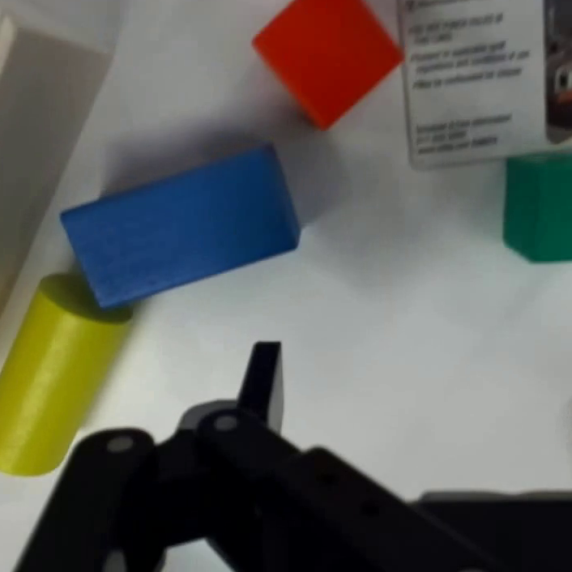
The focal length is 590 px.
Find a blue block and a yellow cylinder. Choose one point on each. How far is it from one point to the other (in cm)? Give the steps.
Blue block: pixel (170, 232), depth: about 16.5 cm
Yellow cylinder: pixel (70, 338), depth: about 17.6 cm
Gap across the image: about 4.5 cm
Depth gap = 17.6 - 16.5 = 1.1 cm
Total distance = sqrt(gap across the image^2 + depth gap^2) = sqrt(4.5^2 + 1.1^2) = 4.6 cm
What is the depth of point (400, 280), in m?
0.203
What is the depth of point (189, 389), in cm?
21.3
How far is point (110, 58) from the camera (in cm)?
17.7
